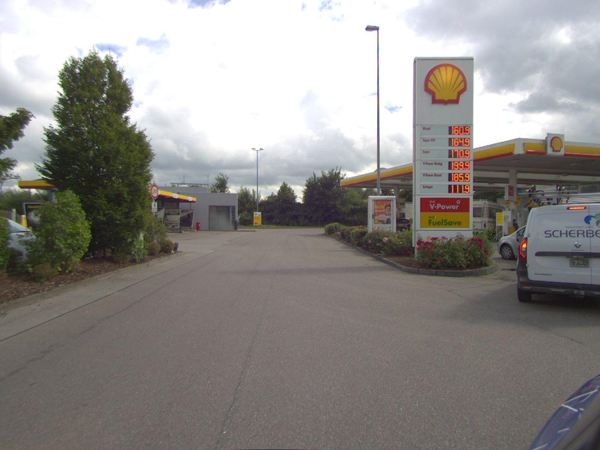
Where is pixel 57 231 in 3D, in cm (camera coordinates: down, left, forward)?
(14, 519, 765)

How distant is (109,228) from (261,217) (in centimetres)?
4905

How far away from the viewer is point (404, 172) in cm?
3091

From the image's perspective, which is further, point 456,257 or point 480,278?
point 456,257

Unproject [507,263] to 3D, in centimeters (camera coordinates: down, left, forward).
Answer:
(130, -726, 1364)

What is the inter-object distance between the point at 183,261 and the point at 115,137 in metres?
4.62

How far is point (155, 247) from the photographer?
12.7m

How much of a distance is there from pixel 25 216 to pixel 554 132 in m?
24.7

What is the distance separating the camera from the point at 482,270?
1141cm

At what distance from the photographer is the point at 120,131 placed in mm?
9812

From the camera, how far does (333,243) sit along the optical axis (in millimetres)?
23311

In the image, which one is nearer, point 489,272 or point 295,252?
point 489,272

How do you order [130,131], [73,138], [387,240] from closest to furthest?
[73,138] → [130,131] → [387,240]

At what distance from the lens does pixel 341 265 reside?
12.6 m

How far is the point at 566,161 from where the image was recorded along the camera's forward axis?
26.0m

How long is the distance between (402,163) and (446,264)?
21.1 meters

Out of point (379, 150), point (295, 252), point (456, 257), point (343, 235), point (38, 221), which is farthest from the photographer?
point (343, 235)

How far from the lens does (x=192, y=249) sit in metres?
17.4

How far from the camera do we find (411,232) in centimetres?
1590

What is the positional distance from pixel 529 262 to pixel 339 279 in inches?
162

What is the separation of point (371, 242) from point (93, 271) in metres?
12.7

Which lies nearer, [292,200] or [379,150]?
[379,150]

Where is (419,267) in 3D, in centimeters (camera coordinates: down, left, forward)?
(124, -364, 1170)
